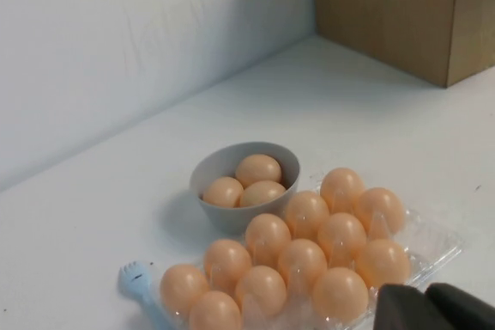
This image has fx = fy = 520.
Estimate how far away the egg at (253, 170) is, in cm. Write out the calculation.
Physical size ≈ 5.1 cm
Edge pixels: (235, 173), (280, 166)
Size in the image = √((280 − 235)² + (173 − 166)²) = 46 px
Distance = focal length × physical size ÷ size in the image = 520 × 5.1 ÷ 46 = 57.7 cm
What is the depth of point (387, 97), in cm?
71.2
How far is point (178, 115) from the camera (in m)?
0.810
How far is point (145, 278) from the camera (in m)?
0.532
